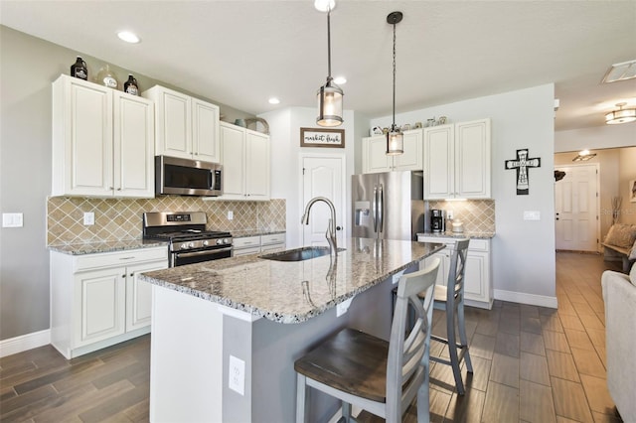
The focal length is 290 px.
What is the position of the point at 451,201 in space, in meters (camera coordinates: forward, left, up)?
(4.29, -1.95, 0.15)

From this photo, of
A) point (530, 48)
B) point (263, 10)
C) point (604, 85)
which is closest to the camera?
point (263, 10)

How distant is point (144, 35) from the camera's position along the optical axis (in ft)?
8.32

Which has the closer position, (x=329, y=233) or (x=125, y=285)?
(x=329, y=233)

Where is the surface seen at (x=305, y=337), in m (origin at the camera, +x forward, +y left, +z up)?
(1.36, 0.06, -0.58)

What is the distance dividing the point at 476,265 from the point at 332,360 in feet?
9.99

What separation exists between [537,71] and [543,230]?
1.88 metres

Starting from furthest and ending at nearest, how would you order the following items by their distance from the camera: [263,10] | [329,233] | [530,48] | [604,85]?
[604,85], [530,48], [263,10], [329,233]

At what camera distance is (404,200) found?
392cm

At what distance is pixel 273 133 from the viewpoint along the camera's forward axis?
4.58 metres

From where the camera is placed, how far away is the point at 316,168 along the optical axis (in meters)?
4.40

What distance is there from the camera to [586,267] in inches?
226

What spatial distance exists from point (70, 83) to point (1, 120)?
610 mm

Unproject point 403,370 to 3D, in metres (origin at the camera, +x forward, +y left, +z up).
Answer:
(1.04, -0.30, -0.57)

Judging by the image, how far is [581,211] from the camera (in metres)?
7.46

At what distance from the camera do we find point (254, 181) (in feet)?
14.1

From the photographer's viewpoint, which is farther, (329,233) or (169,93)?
(169,93)

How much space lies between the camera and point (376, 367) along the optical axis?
3.79ft

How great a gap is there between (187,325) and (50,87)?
9.16 feet

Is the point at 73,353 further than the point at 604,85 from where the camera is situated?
No

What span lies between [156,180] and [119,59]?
1235 mm

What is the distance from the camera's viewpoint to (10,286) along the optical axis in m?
2.47

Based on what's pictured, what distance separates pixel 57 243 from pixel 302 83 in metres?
2.98
